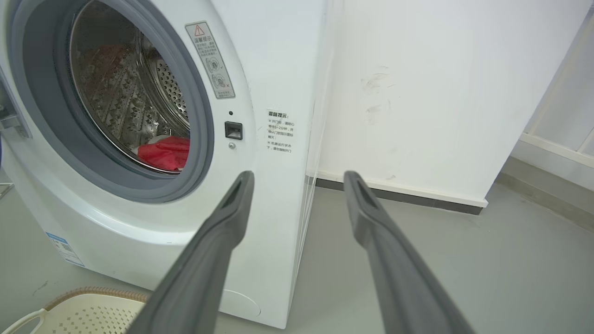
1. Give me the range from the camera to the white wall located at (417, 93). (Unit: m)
0.757 m.
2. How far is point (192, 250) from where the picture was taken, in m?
0.070 m.
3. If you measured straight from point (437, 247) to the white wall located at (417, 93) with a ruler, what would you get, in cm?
53.1 cm.
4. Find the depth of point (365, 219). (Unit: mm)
84 mm.
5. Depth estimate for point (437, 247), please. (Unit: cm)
76.6 cm.
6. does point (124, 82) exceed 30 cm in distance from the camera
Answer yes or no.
Yes.
